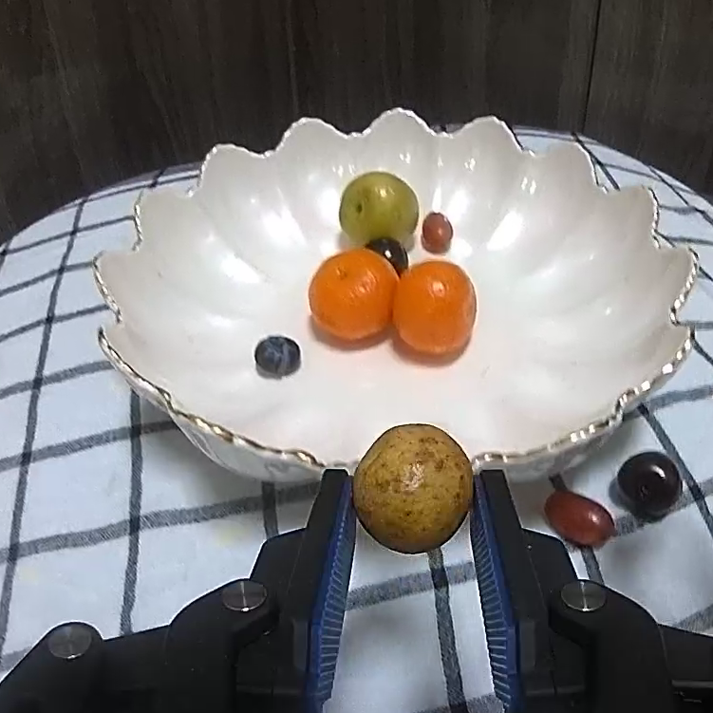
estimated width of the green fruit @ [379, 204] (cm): 5
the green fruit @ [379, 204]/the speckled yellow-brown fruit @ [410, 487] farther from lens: green fruit
